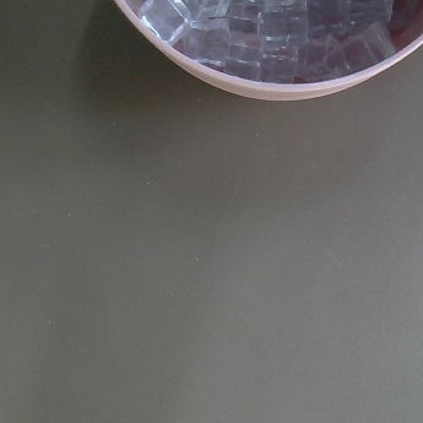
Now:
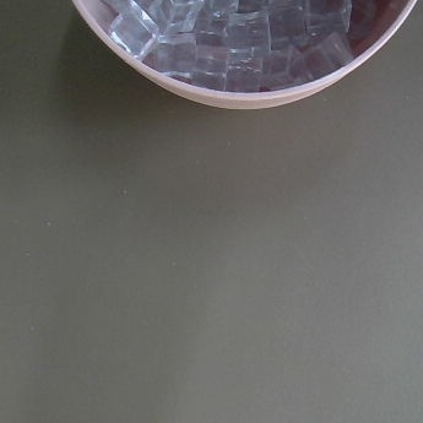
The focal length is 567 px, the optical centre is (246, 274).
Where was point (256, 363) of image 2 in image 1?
[280, 364]
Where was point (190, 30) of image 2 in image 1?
[223, 15]
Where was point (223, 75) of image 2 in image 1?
[257, 64]
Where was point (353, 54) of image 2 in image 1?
[395, 45]
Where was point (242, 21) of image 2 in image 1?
[278, 7]
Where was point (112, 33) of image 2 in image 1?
[142, 17]
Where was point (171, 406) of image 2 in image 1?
[191, 406]
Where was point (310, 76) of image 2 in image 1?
[348, 68]
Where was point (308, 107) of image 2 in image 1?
[341, 99]
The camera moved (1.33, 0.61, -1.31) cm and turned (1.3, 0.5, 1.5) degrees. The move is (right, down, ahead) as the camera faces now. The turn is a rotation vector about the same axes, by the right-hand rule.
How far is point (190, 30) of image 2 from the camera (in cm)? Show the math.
Same point in image 1: (223, 15)
Lens distortion: small
Corrected for the turn = (223, 15) rotated by (-1.3, -0.5, -1.5) degrees = (212, 31)
Shift in x = 212 - 190 = 22 px
Pixels from centre = 212 - 246 = -34 px
Depth = (focal length · move right - pixels from centre · move ahead) / shift = (567 · 1.33 - (-34) · (-1.31)) / 22 = (754.11 - 44.54) / 22 = 709.57 / 22 = 32.3 cm
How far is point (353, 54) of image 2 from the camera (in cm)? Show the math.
Same point in image 1: (395, 45)
Lens distortion: small
Corrected for the turn = (395, 45) rotated by (-1.3, -0.5, -1.5) degrees = (383, 57)
Shift in x = 383 - 353 = 30 px
Pixels from centre = 383 - 246 = 137 px
Depth = (focal length · move right - pixels from centre · move ahead) / shift = (567 · 1.33 - 137 · (-1.31)) / 30 = (754.11 - (-179.47)) / 30 = 933.58 / 30 = 31.1 cm
